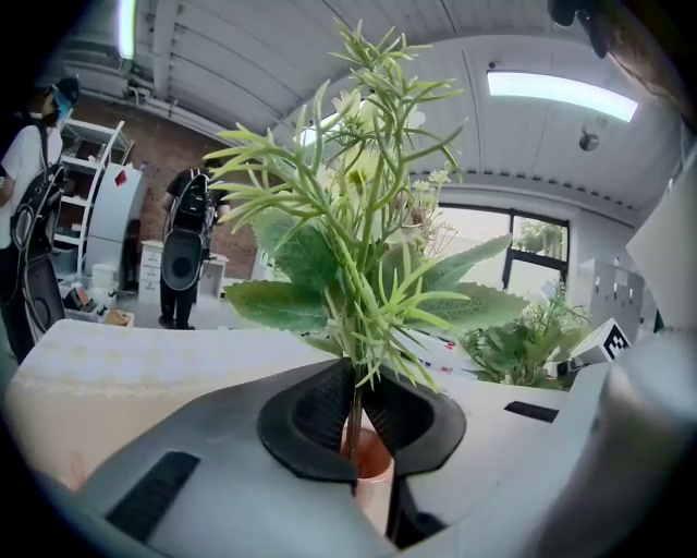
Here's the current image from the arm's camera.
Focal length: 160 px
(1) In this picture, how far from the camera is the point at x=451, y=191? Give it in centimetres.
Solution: Somewhere near 215.0 cm.
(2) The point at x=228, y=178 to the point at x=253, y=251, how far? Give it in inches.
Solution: My estimate is 54.9 in.
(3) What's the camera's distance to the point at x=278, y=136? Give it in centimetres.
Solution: I'd say 208.6 cm.
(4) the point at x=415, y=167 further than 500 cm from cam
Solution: no
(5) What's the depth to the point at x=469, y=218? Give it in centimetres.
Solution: Maybe 227.2 cm.
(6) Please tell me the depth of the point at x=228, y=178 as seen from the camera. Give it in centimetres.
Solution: 213.9 cm.
